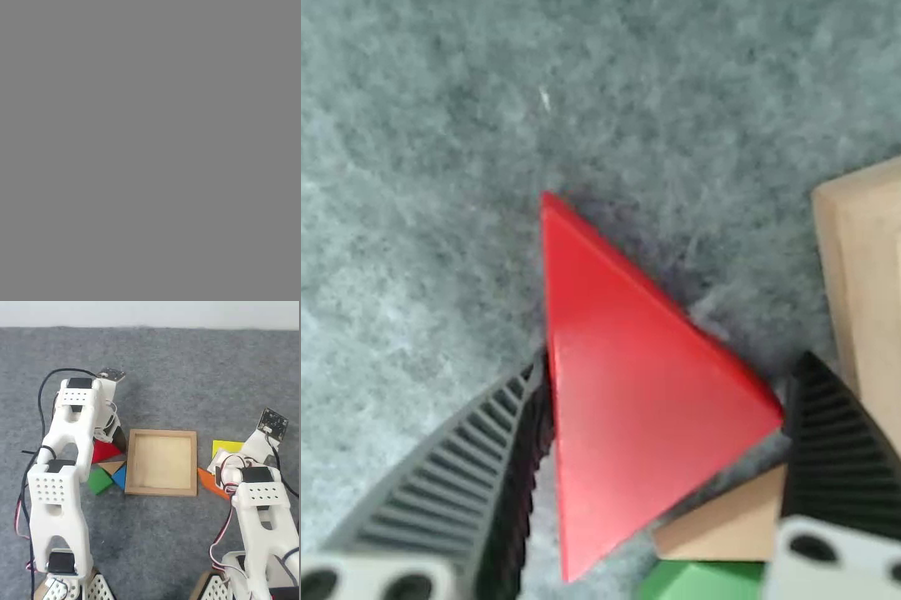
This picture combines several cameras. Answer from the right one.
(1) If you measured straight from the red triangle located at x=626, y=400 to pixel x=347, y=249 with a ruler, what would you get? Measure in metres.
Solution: 0.059 m
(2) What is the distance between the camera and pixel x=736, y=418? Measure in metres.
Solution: 0.111 m
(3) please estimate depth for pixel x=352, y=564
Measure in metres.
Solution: 0.070 m
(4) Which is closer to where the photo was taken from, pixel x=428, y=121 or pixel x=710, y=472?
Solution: pixel x=428, y=121
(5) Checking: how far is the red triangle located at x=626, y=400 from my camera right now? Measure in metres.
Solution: 0.109 m
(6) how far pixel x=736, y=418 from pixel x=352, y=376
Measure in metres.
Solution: 0.079 m
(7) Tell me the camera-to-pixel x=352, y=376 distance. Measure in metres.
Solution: 0.120 m
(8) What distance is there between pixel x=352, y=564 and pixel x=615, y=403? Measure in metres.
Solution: 0.052 m
